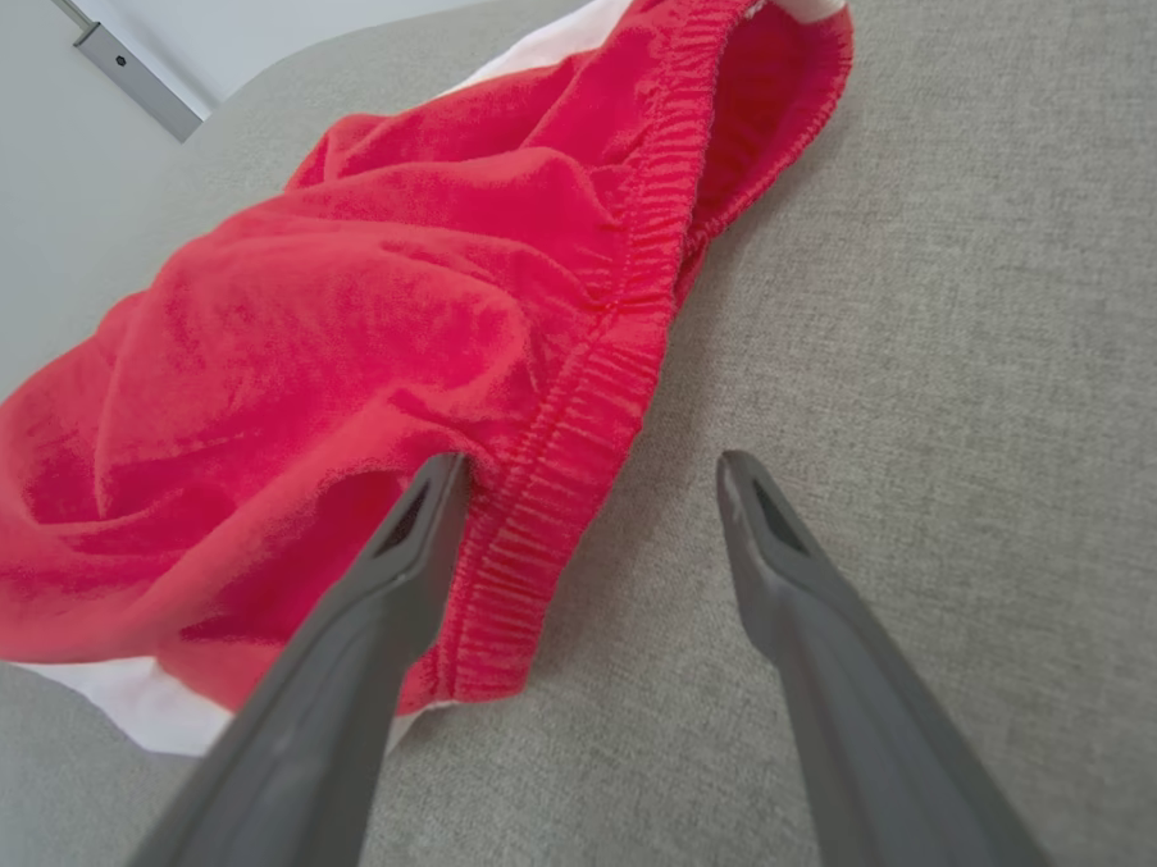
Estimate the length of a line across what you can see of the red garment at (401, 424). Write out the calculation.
Physical size ≈ 25.2 cm
Endpoints: (87, 695), (853, 37)
Size in pixels = √((853 − 87)² + (695 − 37)²) = 1010 px
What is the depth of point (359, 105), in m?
0.308
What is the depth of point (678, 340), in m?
0.151
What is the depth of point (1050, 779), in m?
0.088
